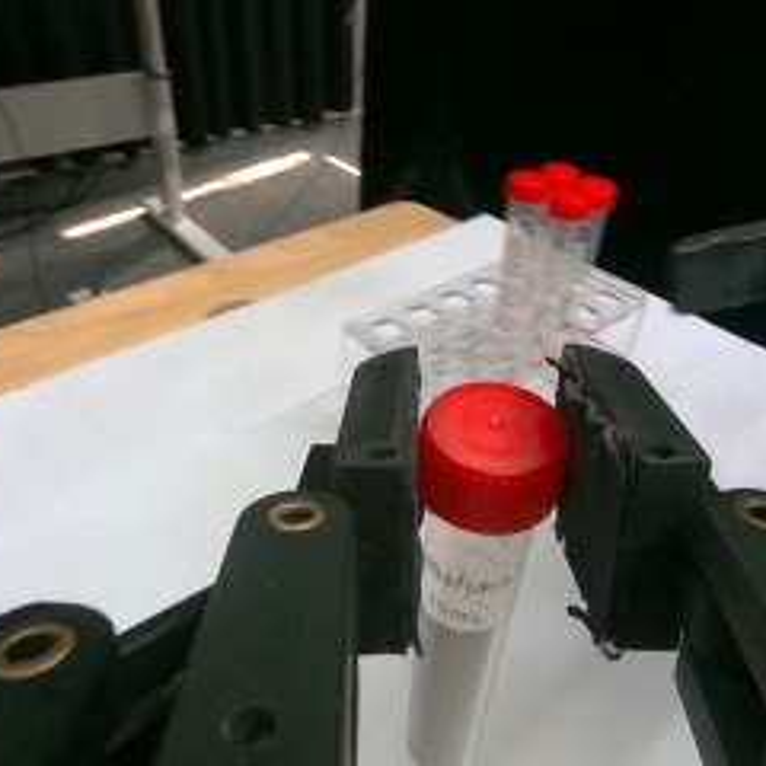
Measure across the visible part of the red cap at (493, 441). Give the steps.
Physical size ≈ 2.0 cm
Edges: (493, 384), (493, 534)
Apparent size = 534 − 384 = 150 px
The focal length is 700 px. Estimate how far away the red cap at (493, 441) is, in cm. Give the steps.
Distance = focal length × physical size / apparent size = 700 × 2.0 / 150 = 9.3 cm
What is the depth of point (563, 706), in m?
0.273
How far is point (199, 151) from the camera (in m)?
2.284
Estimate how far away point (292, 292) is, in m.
0.496
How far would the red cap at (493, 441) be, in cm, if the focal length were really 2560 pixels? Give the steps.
Distance = focal length × physical size / apparent size = 2560 × 2.0 / 150 = 34.1 cm
